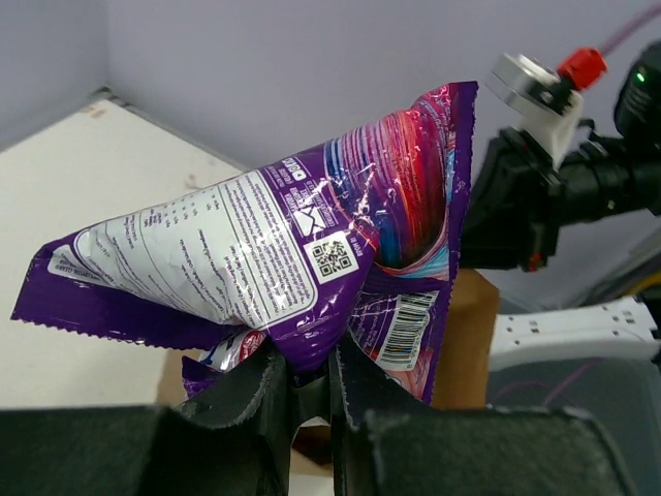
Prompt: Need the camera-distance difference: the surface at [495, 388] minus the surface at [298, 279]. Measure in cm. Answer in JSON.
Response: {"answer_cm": 55.7}

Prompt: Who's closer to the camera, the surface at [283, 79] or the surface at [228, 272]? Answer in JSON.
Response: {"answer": "surface at [228, 272]"}

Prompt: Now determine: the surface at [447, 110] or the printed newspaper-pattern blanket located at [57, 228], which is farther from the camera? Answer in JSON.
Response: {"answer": null}

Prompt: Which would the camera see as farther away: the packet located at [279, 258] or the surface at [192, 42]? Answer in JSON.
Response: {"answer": "surface at [192, 42]"}

